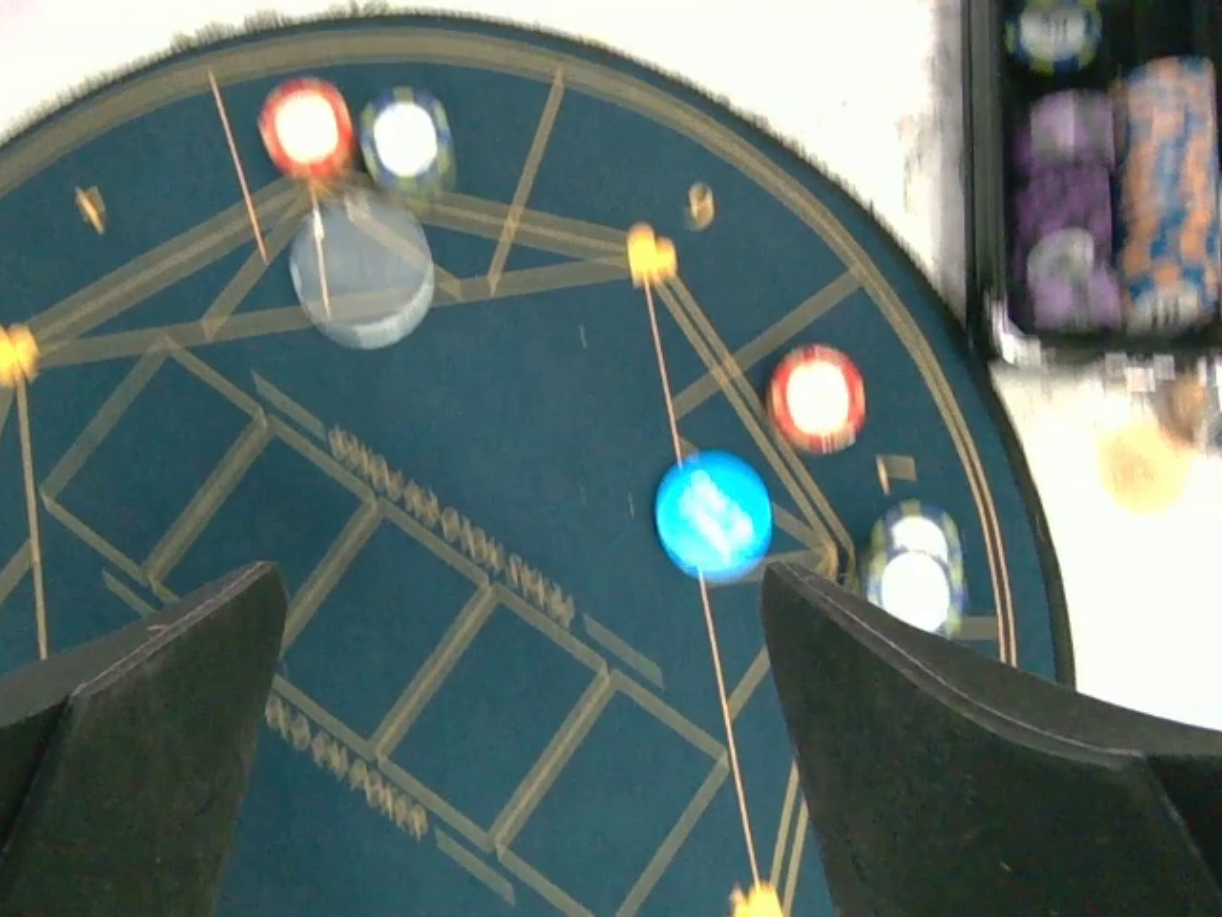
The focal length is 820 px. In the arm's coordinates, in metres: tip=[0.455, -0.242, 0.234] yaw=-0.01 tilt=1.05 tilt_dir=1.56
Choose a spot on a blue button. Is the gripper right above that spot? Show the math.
Blue button: pixel (711, 514)
Spot straight below the gripper: (533, 595)
Offset right in the image: about 0.078 m
Offset up in the image: about 0.034 m
Image right, in the arm's axes = (cos(yaw), sin(yaw)) = (cos(-0.01), sin(-0.01)) = (1.000, -0.010)
Image up, in the arm's axes = (-sin(yaw), cos(yaw)) = (0.010, 1.000)
Move = offset right * image right + offset up * image up = 0.078 * (1.000, -0.010) + 0.034 * (0.010, 1.000) = (0.078, 0.033) m
Goal = tip + move = (0.455, -0.242) + (0.078, 0.033) = (0.533, -0.209) m
Distance to move = sqrt(0.078^2 + 0.033^2) = 0.085 m
Lined up (within 0.02 m)? 0.085 >= 0.02, so no
